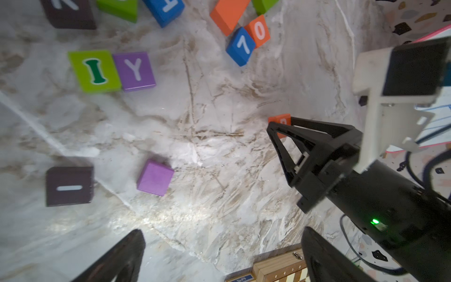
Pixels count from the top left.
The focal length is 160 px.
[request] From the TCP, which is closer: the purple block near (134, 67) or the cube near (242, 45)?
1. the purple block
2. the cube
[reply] 1. the purple block
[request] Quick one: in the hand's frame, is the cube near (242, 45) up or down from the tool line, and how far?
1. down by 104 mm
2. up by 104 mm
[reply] 2. up by 104 mm
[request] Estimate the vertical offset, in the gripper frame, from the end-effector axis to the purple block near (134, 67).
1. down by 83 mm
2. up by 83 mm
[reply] 2. up by 83 mm
